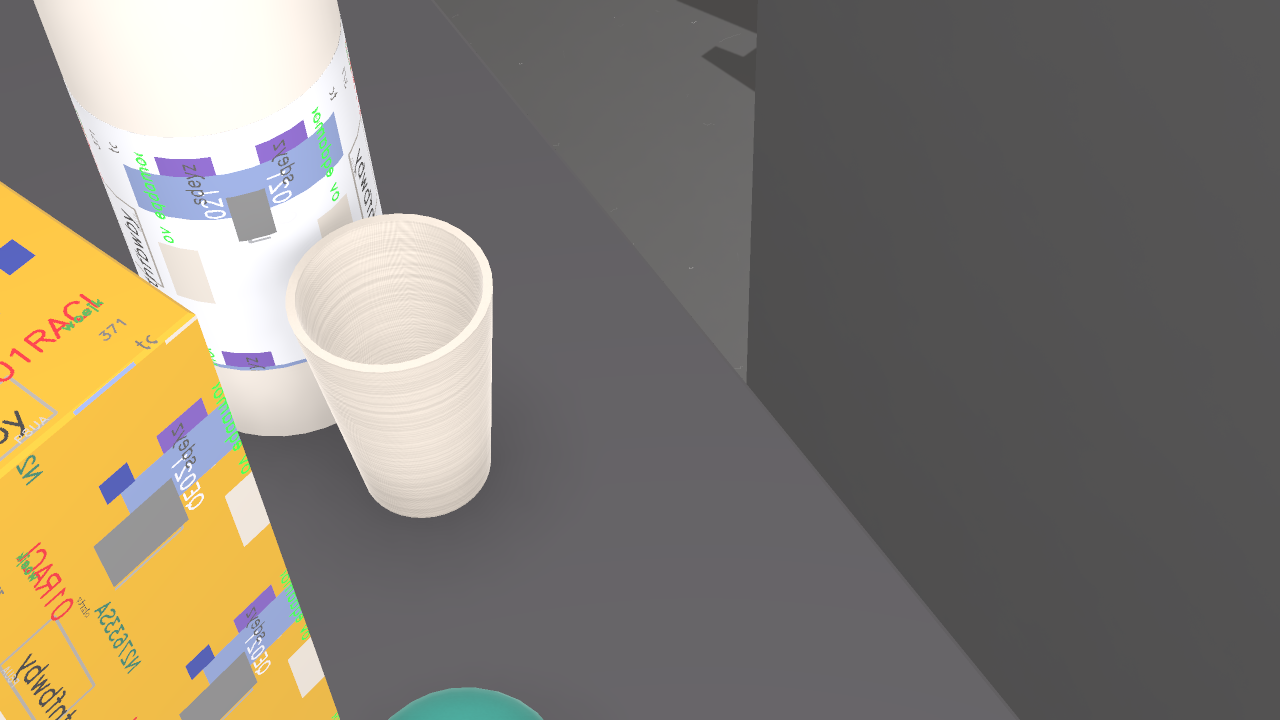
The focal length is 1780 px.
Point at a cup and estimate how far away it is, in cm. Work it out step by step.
Pixel: (394, 318)
Edges: (327, 401), (491, 324)
Size in pixels = √((491 − 327)² + (401 − 324)²) = 181 px
Actual size ≈ 6.0 cm
Depth = focal length × actual size ÷ size in pixels = 1780 × 6.0 ÷ 181 = 59.0 cm
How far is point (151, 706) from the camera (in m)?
0.354
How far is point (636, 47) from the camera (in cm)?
202.1
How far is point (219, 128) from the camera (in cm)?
53.6
